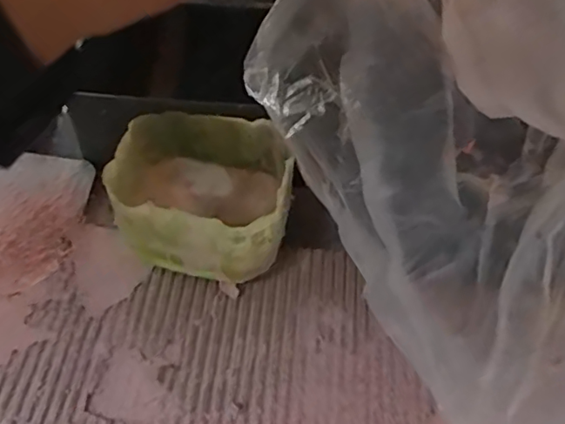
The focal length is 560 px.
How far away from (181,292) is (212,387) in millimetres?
57

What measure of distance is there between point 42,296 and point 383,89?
212mm

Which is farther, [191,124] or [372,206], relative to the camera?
[191,124]

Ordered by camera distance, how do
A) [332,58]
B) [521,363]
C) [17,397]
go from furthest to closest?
[332,58]
[17,397]
[521,363]

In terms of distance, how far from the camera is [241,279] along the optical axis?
0.30 meters

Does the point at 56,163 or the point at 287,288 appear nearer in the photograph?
the point at 287,288

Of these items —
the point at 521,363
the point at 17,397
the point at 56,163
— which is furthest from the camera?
the point at 56,163

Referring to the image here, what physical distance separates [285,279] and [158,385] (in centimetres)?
9.0

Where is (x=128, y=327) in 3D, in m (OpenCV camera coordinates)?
(-0.084, 0.063, 0.299)

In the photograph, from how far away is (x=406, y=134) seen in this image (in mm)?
246

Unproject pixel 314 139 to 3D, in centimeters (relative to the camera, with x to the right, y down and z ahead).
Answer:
(1.6, -3.7, 28.5)

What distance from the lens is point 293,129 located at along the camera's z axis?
290 mm

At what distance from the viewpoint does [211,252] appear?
0.929ft

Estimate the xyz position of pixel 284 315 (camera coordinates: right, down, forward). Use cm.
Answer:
(0.1, 5.7, 30.7)

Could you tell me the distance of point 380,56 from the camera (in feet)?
0.83

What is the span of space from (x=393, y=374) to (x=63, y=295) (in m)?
0.18

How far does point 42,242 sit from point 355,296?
0.603 ft

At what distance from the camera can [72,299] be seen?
0.30 metres

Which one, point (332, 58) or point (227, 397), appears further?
point (332, 58)

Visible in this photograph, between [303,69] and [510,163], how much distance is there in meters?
0.13

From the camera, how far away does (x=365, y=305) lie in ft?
1.02

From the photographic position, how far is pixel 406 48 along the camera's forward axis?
249mm

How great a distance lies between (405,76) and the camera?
0.803 feet
